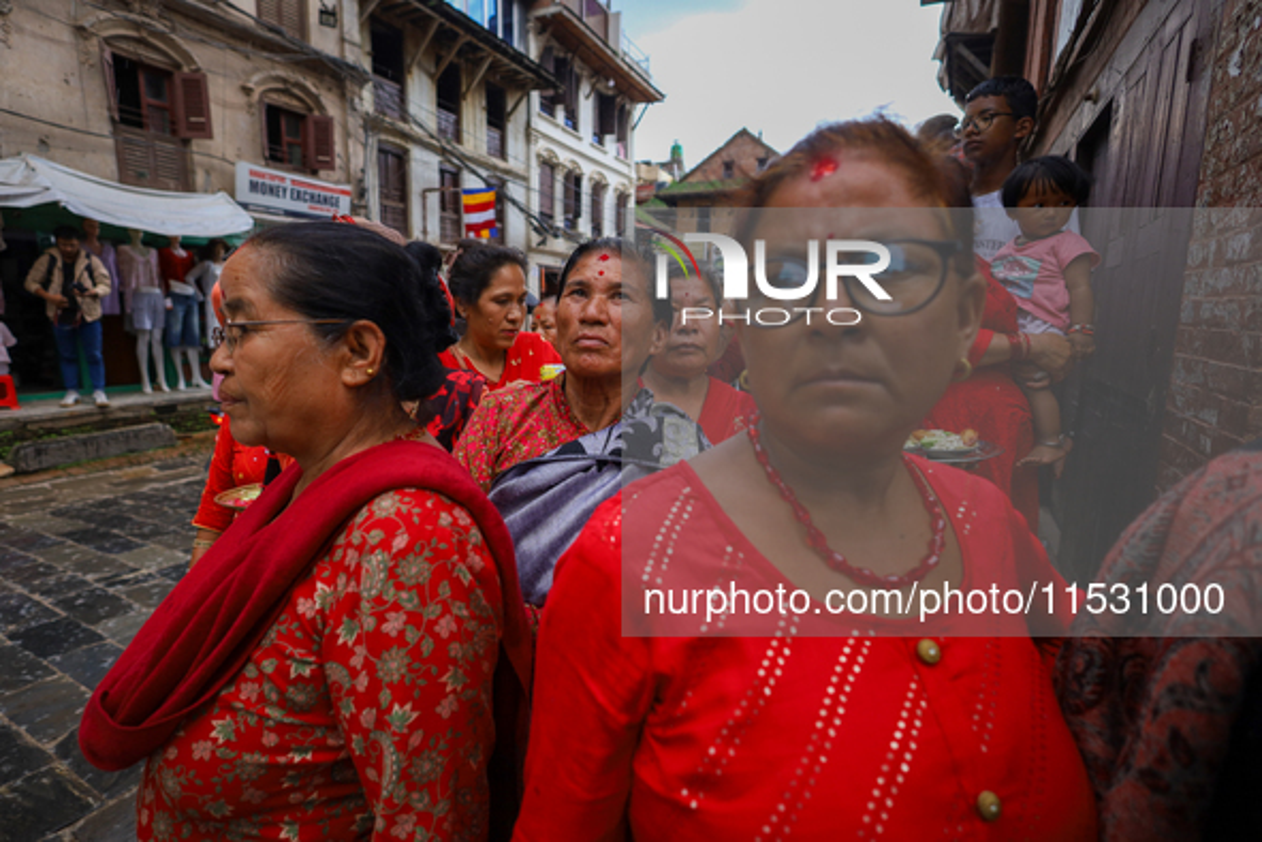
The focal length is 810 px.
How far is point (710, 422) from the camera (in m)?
0.569
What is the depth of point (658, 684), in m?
0.566
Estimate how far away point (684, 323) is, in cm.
54.0
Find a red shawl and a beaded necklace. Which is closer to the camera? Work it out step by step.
Red shawl: pixel (259, 595), depth: about 66.6 cm
Beaded necklace: pixel (838, 556), depth: about 54.2 cm
Depths: 54.2 < 66.6
Closer to the camera: beaded necklace
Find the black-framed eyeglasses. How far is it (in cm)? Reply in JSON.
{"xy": [895, 281], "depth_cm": 48.7}
